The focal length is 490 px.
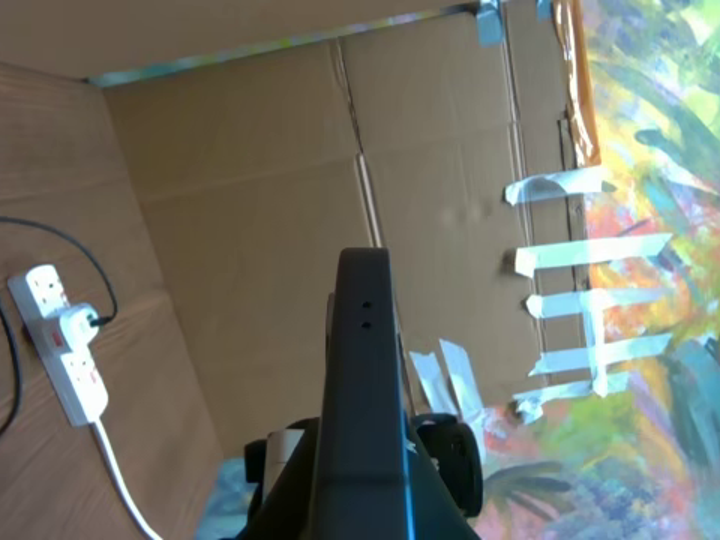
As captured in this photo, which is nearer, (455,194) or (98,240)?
(98,240)

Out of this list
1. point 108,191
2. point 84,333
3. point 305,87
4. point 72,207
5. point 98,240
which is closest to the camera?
point 84,333

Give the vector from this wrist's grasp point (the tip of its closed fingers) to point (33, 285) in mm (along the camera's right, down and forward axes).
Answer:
(-382, -15, 477)

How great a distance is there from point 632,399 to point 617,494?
26.1cm

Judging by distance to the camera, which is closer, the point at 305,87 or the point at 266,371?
the point at 305,87

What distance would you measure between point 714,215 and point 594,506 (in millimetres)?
738

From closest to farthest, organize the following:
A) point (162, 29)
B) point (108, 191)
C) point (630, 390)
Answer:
point (162, 29) < point (108, 191) < point (630, 390)

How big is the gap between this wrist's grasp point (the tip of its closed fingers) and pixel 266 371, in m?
0.994

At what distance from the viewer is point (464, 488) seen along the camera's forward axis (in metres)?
0.288

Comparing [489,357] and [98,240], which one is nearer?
[98,240]

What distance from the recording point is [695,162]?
95.6cm

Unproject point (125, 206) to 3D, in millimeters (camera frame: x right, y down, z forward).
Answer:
(-427, -116, 891)

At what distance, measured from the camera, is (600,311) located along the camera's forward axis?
1.038m

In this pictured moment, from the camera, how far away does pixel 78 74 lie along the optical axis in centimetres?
78.4

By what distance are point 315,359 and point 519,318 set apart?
1.458ft

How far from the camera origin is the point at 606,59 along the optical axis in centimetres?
89.8

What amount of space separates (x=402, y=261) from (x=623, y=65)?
55.7 cm

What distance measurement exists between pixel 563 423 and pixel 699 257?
1.535ft

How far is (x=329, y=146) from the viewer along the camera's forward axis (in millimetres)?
927

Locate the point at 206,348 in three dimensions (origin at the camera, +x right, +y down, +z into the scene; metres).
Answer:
(-0.324, 0.166, 1.033)

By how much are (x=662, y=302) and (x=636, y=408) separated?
10.28 inches

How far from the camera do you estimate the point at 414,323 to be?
3.383ft

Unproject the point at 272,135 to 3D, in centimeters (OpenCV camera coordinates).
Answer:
(-16.5, -25.2, 92.0)

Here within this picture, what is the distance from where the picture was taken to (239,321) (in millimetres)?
1019

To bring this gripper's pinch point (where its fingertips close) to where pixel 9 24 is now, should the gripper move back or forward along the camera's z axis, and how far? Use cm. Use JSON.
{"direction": "forward", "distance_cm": 43.4}

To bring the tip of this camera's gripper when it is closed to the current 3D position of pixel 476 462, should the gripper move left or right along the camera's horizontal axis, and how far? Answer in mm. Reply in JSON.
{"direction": "right", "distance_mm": 69}

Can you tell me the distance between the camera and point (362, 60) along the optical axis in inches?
35.01
